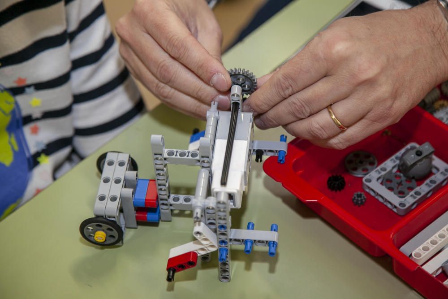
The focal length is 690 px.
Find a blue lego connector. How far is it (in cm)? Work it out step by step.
Pixel: (272, 242)
Opposite edges: (271, 256), (274, 223)
Span in pixels = √((274 − 271)² + (256 − 223)²) = 33 px
Physical span ≈ 2.2 cm
Distance = focal length × physical span / span in pixels = 690 × 2.2 / 33 = 46.0 cm
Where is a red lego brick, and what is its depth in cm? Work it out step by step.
Pixel: (183, 261)
Opposite edges: (166, 266), (197, 257)
Span in pixels = √((197 − 166)² + (266 − 257)²) = 32 px
Physical span ≈ 2.2 cm
Distance = focal length × physical span / span in pixels = 690 × 2.2 / 32 = 47.4 cm
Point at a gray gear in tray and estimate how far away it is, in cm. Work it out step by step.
Pixel: (360, 163)
Opposite edges: (345, 164), (377, 162)
Span in pixels = √((377 − 345)² + (164 − 162)²) = 32 px
Physical span ≈ 2.6 cm
Distance = focal length × physical span / span in pixels = 690 × 2.6 / 32 = 56.1 cm
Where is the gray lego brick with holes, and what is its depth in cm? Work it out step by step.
Pixel: (223, 234)
Opposite edges: (221, 192), (225, 282)
Span in pixels = √((225 − 221)² + (282 − 192)²) = 90 px
Physical span ≈ 5.8 cm
Distance = focal length × physical span / span in pixels = 690 × 5.8 / 90 = 44.5 cm
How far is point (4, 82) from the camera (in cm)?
56.4
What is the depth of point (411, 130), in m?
0.57
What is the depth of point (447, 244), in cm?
49.5
